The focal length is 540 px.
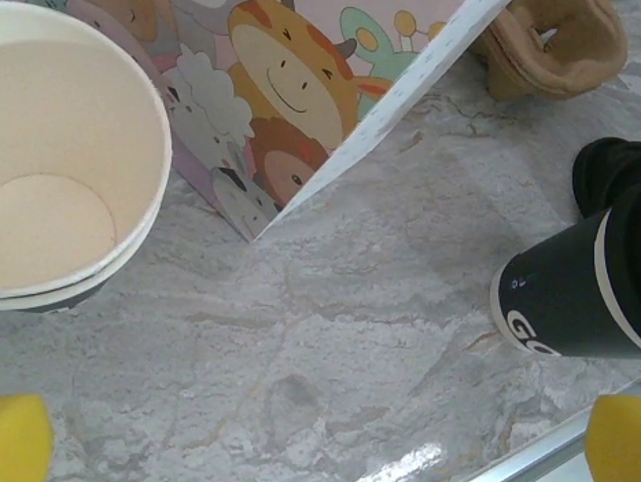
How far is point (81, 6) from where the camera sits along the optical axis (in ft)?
0.79

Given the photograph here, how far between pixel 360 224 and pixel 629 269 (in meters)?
0.14

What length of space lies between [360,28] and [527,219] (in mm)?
263

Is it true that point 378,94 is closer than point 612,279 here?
Yes

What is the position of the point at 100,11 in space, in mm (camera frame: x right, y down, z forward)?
(-98, -102, 232)

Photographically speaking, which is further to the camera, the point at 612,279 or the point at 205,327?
the point at 205,327

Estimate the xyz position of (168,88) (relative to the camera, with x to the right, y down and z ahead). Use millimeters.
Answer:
(-69, -69, 241)

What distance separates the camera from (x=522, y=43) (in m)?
0.33

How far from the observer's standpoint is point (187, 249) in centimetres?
28.1

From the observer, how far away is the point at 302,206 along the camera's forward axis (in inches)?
12.26

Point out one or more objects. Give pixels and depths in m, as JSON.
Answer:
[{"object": "gift bag", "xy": [276, 30], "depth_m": 0.167}]

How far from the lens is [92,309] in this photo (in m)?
0.26

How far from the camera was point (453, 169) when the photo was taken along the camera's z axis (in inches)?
14.09

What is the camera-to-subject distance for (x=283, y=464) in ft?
0.89

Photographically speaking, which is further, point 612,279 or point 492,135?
point 492,135

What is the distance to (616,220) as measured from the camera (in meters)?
0.24

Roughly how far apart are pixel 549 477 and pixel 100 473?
0.25m

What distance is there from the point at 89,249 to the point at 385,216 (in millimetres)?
169
